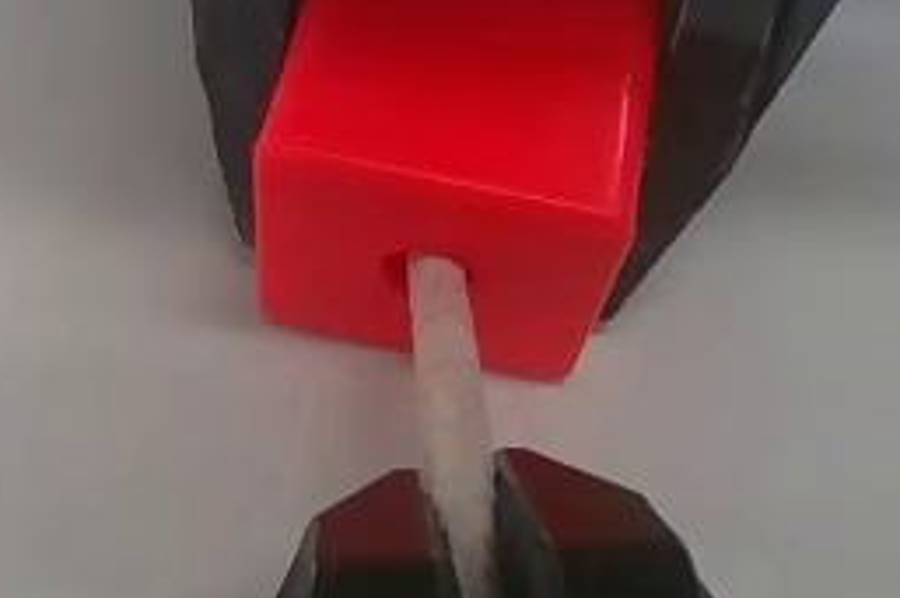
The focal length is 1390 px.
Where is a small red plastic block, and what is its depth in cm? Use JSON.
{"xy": [460, 110], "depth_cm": 10.4}
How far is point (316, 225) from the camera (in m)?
0.108
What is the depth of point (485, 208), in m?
0.102
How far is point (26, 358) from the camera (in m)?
0.121
